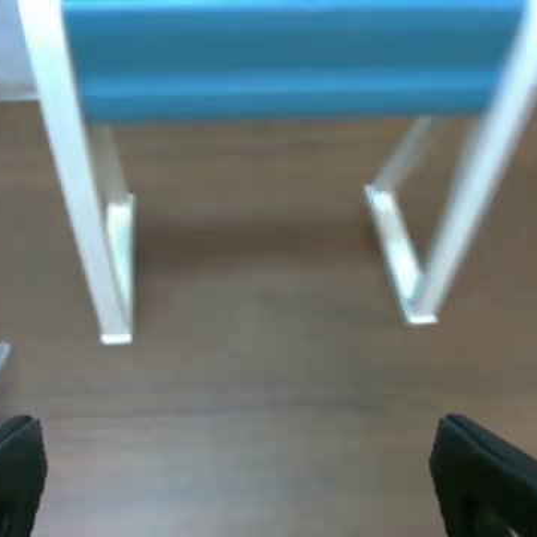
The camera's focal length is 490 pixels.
does the blue cloth at pixel (182, 60) fall within 500 mm of gripper tips
1: No
2: Yes
=> 2
